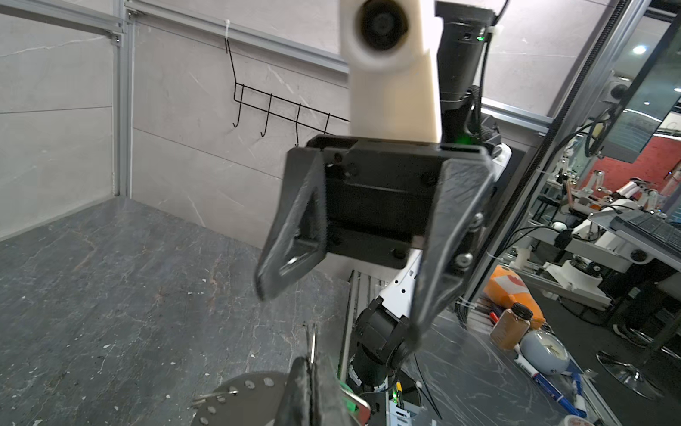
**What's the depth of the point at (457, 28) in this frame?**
18.9 cm.

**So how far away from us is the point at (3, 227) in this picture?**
53.1 cm.

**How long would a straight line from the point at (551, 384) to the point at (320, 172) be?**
76.9 cm.

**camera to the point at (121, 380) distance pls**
38.8 cm.

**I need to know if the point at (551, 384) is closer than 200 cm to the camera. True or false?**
True.

